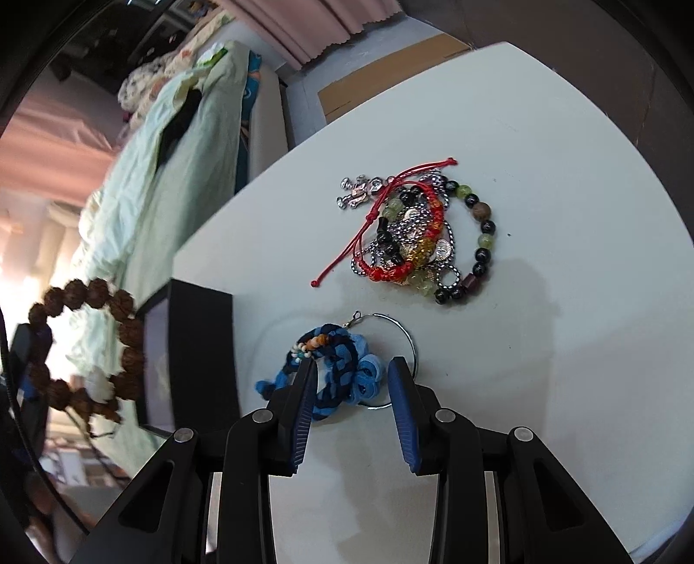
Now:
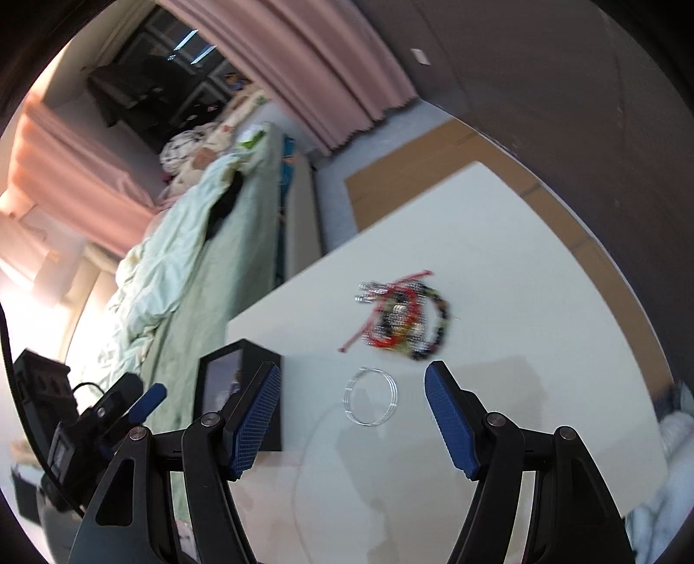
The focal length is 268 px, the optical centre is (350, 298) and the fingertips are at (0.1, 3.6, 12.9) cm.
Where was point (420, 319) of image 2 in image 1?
[446, 233]
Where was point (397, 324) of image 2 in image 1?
[407, 240]
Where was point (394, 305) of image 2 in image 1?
[401, 209]
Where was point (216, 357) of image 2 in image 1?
[151, 304]
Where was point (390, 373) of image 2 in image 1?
[402, 322]
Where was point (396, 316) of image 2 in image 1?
[405, 226]
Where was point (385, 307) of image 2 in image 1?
[386, 212]
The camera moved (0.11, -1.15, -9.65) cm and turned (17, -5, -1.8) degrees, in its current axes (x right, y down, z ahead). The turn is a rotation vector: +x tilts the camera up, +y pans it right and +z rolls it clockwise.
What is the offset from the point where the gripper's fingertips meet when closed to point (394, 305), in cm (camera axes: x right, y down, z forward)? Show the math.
In image 1: (401, 209)
Lens distortion: small
With the camera's turn undone = (401, 209) rotated by (-17, 5, 1.8) degrees = (424, 293)
Shift in x = 424 − 394 = 30 px
Pixels from centre = 424 − 350 = 74 px
Depth = (focal length × move right − pixels from centre × move ahead) / shift = (268 × 0.11 − 74 × (-9.65)) / 30 = (29.48 − (-714.1)) / 30 = 743.58 / 30 = 24.8 cm
Right of the camera = (x − centre x) × depth / focal length = (394 − 350) × 24.8 / 268 = 4.1 cm
Down from the camera = (y − centre y) × depth / focal length = (305 − 298) × 24.8 / 268 = 0.6 cm
Offset = (right, down, depth) − fingertips = (4.1, 0.6, 24.8) − (0.1, 3.6, 12.9) = (4.0, -3.0, 11.9) cm
Would closing now pinch that exact spot? no
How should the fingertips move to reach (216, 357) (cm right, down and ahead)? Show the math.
In image 1: (151, 304)
Lens distortion: too large to triangulate
Depth by eye ≈ 30.1 cm
Right of the camera ≈ -16.9 cm
Down from the camera ≈ 7.4 cm
Offset = (right, down, depth) − fingertips = (-16.9, 7.4, 30.1) − (0.1, 3.6, 12.9) = (-17.0, 3.8, 17.2) cm
Would closing now pinch that exact spot? no
